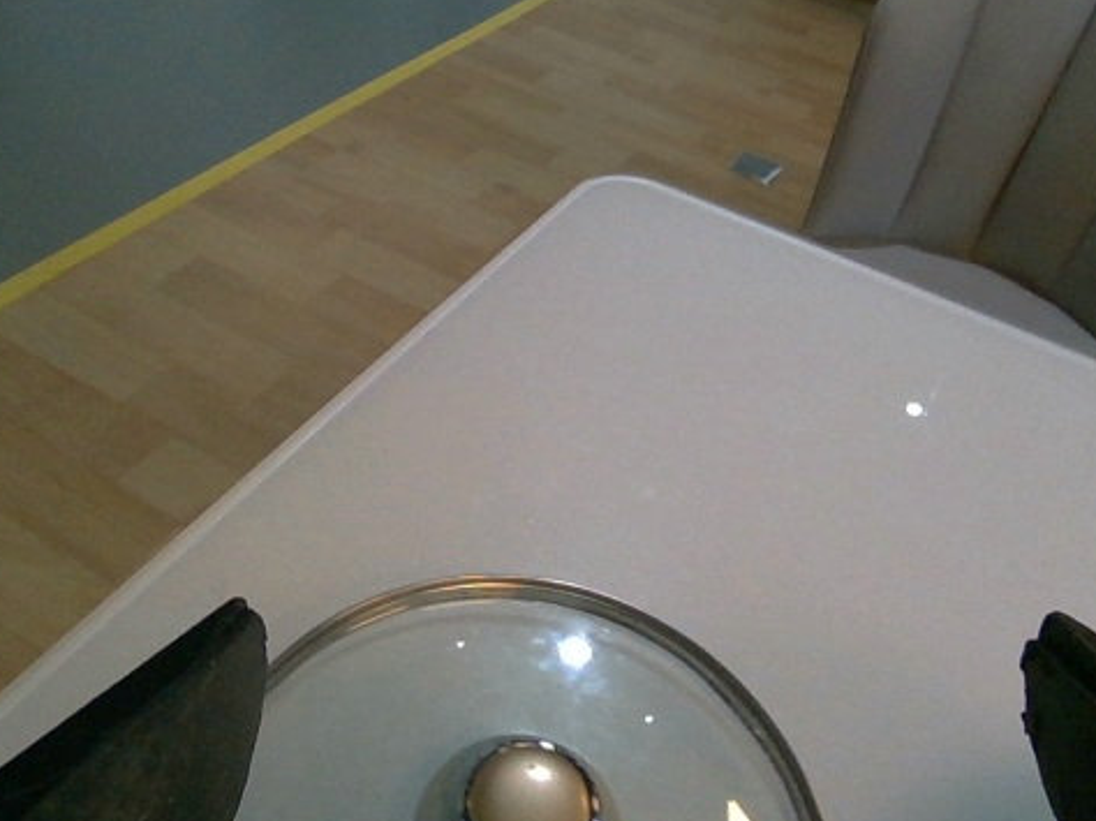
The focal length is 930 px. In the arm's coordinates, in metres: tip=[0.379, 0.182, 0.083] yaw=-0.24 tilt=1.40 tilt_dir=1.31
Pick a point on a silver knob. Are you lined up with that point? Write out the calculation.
Silver knob: at (526, 805)
Where the gripper would land if lowered straight down: below the picture
Offset right in the picture ≈ 0.012 m
Offset up in the picture ≈ 0.081 m
Picture right, in the arm's axes = (cos(yaw), sin(yaw)) = (cos(-0.24), sin(-0.24)) = (0.971, -0.238)
Picture up, in the arm's axes = (-sin(yaw), cos(yaw)) = (0.238, 0.971)
Move = offset right * picture right + offset up * picture up = 0.012 * (0.971, -0.238) + 0.081 * (0.238, 0.971) = (0.031, 0.076) m
Target = tip + move = (0.379, 0.182) + (0.031, 0.076) = (0.410, 0.258) m
Distance to move = sqrt(0.031^2 + 0.076^2) = 0.082 m
Lined up (within 0.02 m)? 0.082 >= 0.02, so no
